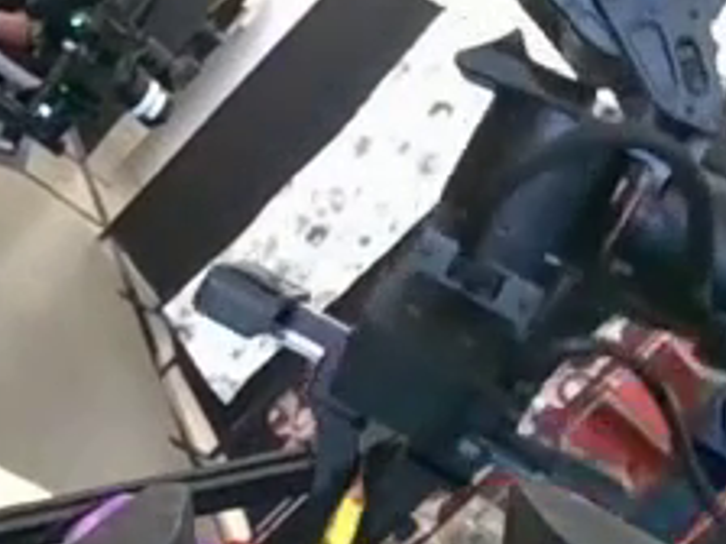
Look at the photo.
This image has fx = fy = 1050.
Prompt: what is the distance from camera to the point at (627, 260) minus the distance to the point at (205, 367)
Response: -347 centimetres

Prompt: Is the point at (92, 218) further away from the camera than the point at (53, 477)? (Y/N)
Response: Y

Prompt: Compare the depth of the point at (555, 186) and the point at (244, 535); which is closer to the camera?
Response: The point at (555, 186)

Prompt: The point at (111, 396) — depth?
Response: 340 centimetres

